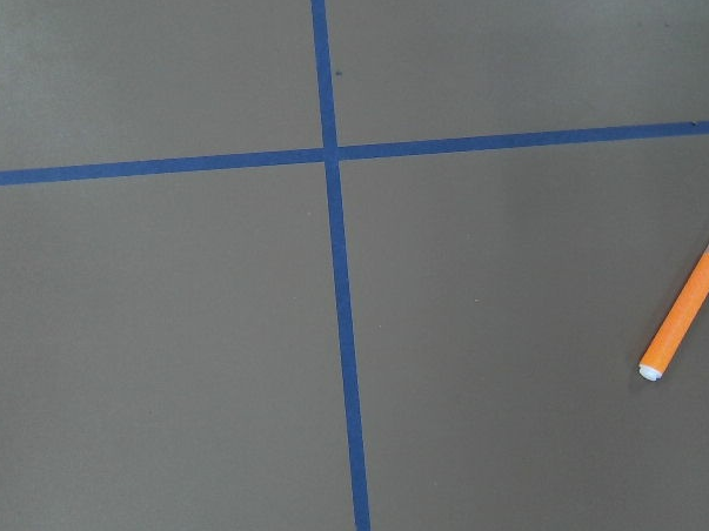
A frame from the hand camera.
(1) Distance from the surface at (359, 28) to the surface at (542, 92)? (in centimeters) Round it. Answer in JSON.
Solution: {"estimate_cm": 14}
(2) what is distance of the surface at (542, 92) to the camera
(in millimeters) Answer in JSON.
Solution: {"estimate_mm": 398}
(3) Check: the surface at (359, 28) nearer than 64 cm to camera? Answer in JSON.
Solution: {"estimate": true}
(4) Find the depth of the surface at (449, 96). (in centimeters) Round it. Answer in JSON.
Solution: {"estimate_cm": 40}
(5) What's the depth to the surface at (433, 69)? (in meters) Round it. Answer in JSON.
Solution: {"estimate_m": 0.40}
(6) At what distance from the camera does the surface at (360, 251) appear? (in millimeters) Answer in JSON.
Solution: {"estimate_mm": 385}
